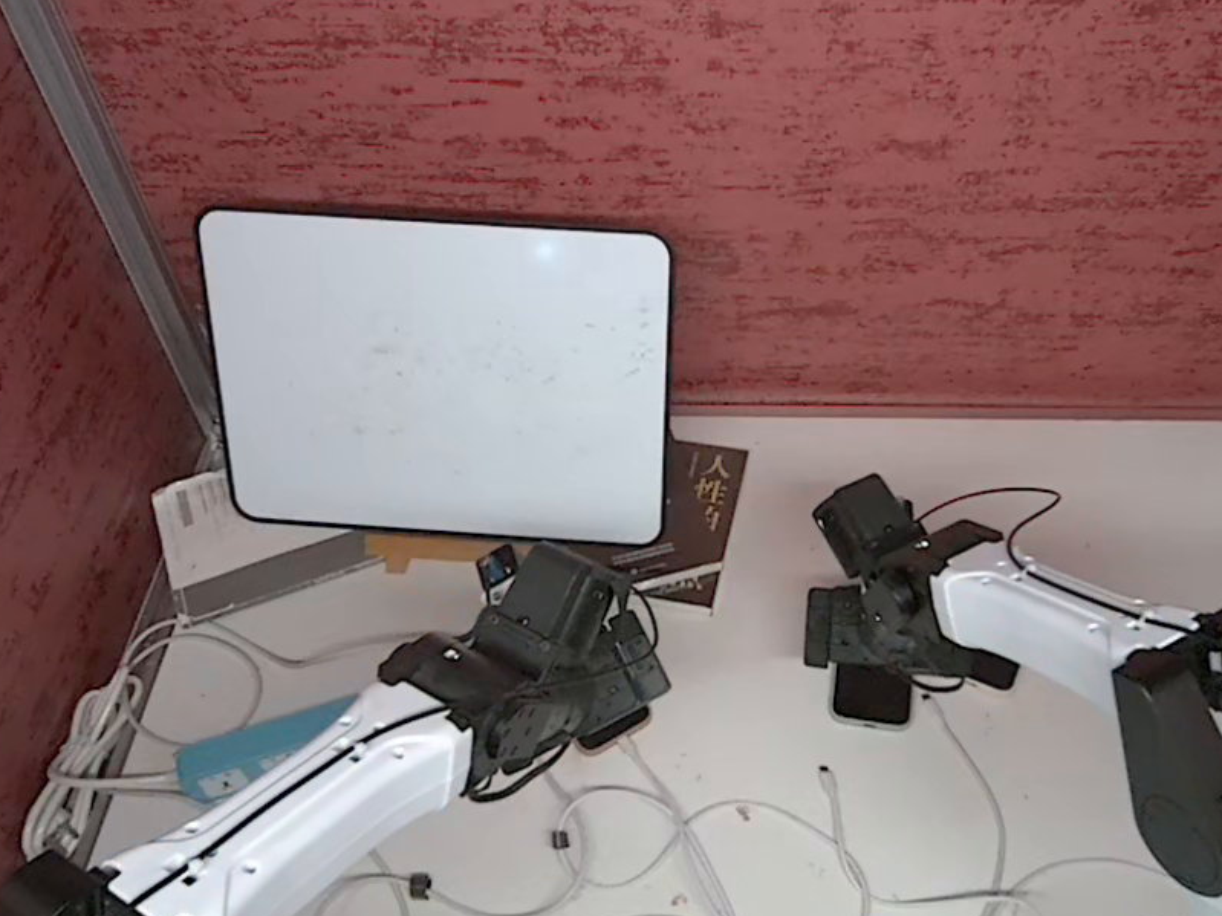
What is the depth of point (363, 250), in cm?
102.0
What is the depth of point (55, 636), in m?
0.97
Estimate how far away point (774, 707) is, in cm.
99.2
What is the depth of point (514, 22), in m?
0.93
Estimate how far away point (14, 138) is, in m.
0.91
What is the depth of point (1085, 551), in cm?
113.3
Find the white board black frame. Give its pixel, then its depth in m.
(373, 372), 1.007 m
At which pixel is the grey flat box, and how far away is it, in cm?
(222, 566), 109.1 cm
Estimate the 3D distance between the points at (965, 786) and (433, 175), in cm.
73.7
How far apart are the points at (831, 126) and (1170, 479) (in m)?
0.54
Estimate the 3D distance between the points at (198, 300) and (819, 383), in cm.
63.6
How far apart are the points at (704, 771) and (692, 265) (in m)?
0.50
